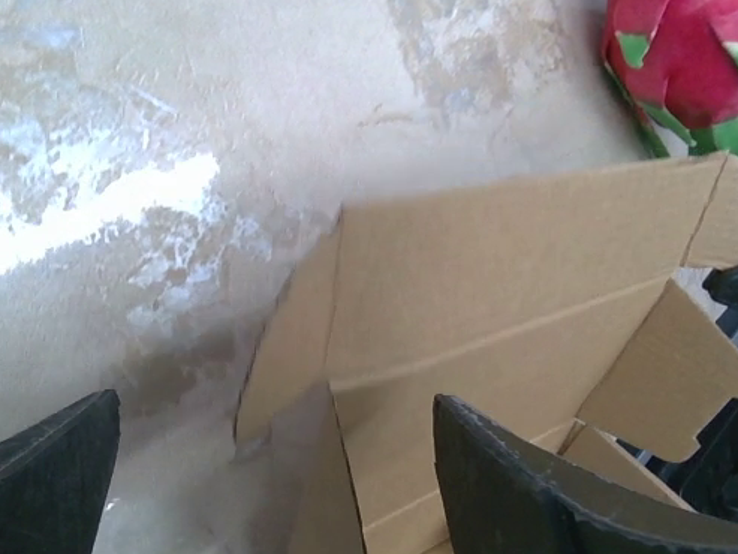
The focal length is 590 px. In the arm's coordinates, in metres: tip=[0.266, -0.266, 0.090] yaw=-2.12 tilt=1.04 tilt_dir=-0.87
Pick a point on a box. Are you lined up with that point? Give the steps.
Box: pixel (524, 297)
Spot straight below the gripper: (176, 396)
Offset right in the image ≈ 0.078 m
Offset up in the image ≈ 0.031 m
Image right, in the arm's axes = (cos(yaw), sin(yaw)) = (cos(-2.12), sin(-2.12)) = (-0.522, -0.853)
Image up, in the arm's axes = (-sin(yaw), cos(yaw)) = (0.853, -0.522)
Move = offset right × image right + offset up × image up = 0.078 × (-0.522, -0.853) + 0.031 × (0.853, -0.522) = (-0.014, -0.083) m
Goal = tip + move = (0.266, -0.266) + (-0.014, -0.083) = (0.252, -0.349) m
Distance to move = √((-0.014)² + (-0.083)²) = 0.084 m
Lined up (within 0.02 m)? 0.084 ≥ 0.02, so no
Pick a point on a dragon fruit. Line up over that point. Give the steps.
Dragon fruit: pixel (690, 20)
Spot straight below the gripper: (176, 396)
Offset right in the image ≈ 0.255 m
Offset up in the image ≈ 0.197 m
Image right, in the arm's axes = (cos(yaw), sin(yaw)) = (cos(-2.12), sin(-2.12)) = (-0.522, -0.853)
Image up, in the arm's axes = (-sin(yaw), cos(yaw)) = (0.853, -0.522)
Move = offset right × image right + offset up × image up = 0.255 × (-0.522, -0.853) + 0.197 × (0.853, -0.522) = (0.035, -0.320) m
Goal = tip + move = (0.266, -0.266) + (0.035, -0.320) = (0.301, -0.586) m
Distance to move = √(0.035² + (-0.320)²) = 0.322 m
Lined up before the move (within 0.02 m)? 0.322 ≥ 0.02, so no
